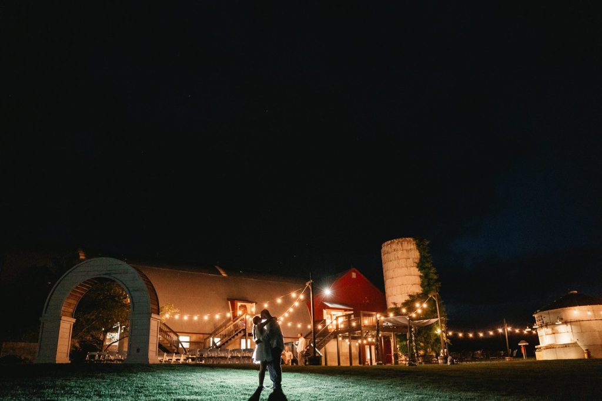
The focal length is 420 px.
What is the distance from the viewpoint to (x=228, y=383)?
8711 mm

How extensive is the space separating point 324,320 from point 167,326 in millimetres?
11549

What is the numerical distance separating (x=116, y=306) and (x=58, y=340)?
23.7 ft

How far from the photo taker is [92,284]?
15.7 metres

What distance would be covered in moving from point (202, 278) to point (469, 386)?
2539 centimetres

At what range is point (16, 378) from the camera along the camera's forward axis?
8.64m

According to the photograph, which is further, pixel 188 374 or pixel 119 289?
pixel 119 289

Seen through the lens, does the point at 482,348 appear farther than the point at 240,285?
Yes

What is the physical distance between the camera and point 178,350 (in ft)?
82.1

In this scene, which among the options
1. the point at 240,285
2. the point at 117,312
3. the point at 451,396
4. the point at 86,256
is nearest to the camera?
the point at 451,396

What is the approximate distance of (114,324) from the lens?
22.1 m

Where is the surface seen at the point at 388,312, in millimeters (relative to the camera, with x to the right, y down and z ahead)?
(6087, 7829, 29141)

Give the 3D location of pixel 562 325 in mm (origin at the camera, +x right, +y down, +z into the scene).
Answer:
(20268, 9690, 32344)

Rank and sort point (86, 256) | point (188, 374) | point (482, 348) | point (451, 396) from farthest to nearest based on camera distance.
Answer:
point (482, 348), point (86, 256), point (188, 374), point (451, 396)

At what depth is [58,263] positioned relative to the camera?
77.5ft

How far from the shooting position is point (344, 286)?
3703 cm

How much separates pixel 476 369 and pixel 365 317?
553 inches

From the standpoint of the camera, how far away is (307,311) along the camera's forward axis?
35000 millimetres

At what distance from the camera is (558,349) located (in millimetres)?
27688

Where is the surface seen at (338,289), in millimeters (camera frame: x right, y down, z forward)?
(3323, 7779, 36625)

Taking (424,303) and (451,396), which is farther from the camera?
(424,303)

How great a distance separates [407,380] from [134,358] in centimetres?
949

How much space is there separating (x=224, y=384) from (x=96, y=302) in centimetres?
1613
